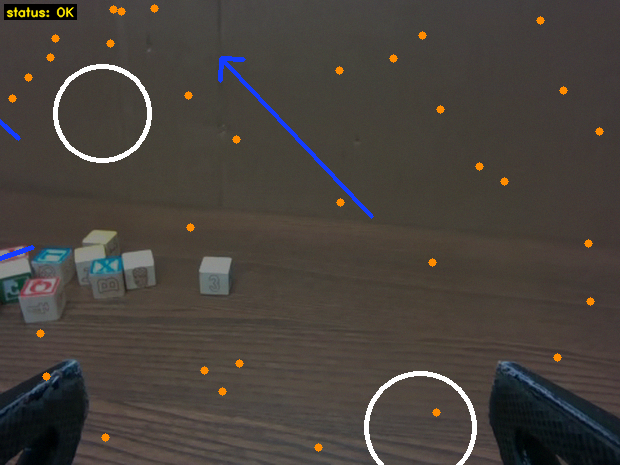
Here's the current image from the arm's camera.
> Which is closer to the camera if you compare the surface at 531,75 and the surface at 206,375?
the surface at 206,375
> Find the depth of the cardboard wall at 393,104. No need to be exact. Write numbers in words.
five hundred sixty-two millimetres
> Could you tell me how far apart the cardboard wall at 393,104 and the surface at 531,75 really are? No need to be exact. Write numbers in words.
one hundred seventy millimetres
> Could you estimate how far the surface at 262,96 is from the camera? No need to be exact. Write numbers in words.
five hundred seventy-one millimetres
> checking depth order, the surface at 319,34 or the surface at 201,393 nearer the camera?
the surface at 201,393
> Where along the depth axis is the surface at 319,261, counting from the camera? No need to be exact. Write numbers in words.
five hundred eighteen millimetres
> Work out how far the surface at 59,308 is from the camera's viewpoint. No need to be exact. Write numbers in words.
three hundred eighty-four millimetres
